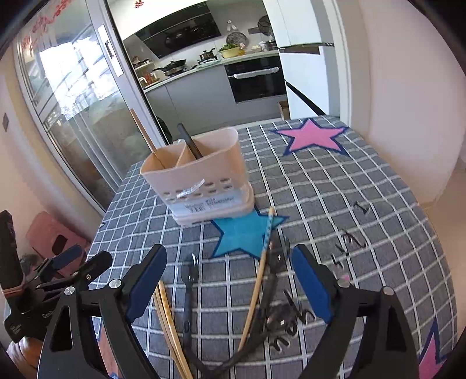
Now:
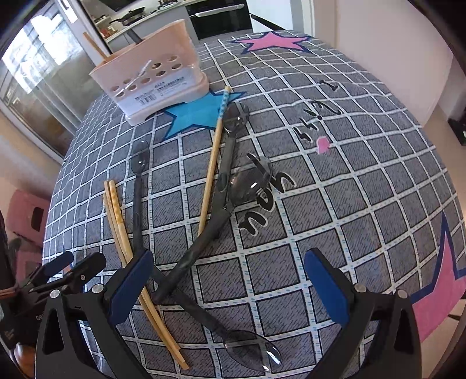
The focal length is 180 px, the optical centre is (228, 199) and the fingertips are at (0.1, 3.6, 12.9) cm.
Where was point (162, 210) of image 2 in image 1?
[209, 323]
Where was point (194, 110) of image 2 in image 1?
[241, 232]
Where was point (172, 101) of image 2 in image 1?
[219, 215]
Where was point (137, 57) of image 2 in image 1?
[192, 173]
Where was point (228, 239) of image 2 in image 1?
[260, 353]
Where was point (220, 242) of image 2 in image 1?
[254, 354]
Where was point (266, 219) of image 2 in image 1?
[289, 342]
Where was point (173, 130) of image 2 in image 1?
[221, 249]
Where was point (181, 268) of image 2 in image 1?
[222, 368]
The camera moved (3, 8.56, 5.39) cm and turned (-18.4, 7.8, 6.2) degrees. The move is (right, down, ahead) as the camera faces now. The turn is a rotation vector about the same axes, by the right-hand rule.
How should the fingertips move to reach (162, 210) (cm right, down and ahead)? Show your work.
Same point in image 1: (209, 323)
Lens distortion: too large to triangulate
Depth: about 17.7 cm
Right of the camera: about -6.8 cm
Down from the camera: about 1.1 cm
Offset = (right, down, depth) - fingertips = (-6.8, 1.1, 17.7) - (0.1, 3.6, 12.9) = (-6.9, -2.5, 4.8) cm
If I closed now, would that point be between the fingertips? no
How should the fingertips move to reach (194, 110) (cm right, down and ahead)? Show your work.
Same point in image 1: (241, 232)
Lens distortion: too large to triangulate
Depth: about 23.3 cm
Right of the camera: about -4.8 cm
Down from the camera: about -12.7 cm
Offset = (right, down, depth) - fingertips = (-4.8, -12.7, 23.3) - (0.1, 3.6, 12.9) = (-4.9, -16.3, 10.4) cm
If I closed now, would that point be between the fingertips? no
